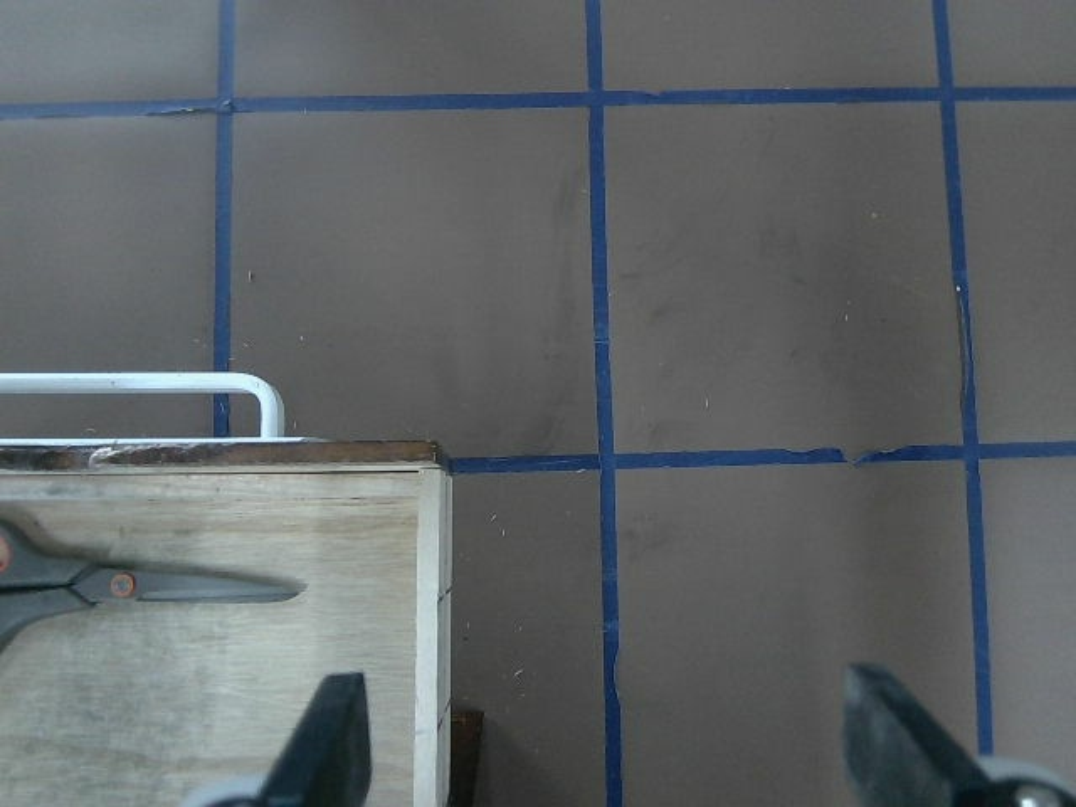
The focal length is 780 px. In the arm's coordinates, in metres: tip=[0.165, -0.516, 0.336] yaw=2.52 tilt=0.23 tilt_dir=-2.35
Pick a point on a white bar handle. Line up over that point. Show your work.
White bar handle: pixel (12, 382)
Spot straight below the gripper: (547, 563)
Gap right in the image: about -0.243 m
Gap up in the image: about 0.095 m
Image right, in the arm's axes = (cos(yaw), sin(yaw)) = (cos(2.52), sin(2.52)) = (-0.813, 0.582)
Image up, in the arm's axes = (-sin(yaw), cos(yaw)) = (-0.582, -0.813)
Move = gap right * image right + gap up * image up = -0.243 * (-0.813, 0.582) + 0.095 * (-0.582, -0.813) = (0.142, -0.219) m
New position = tip + move = (0.165, -0.516) + (0.142, -0.219) = (0.307, -0.735) m
Length of the move = sqrt(0.142^2 + (-0.219)^2) = 0.261 m
Lined up to begin with (within 0.02 m)? 0.261 >= 0.02, so no
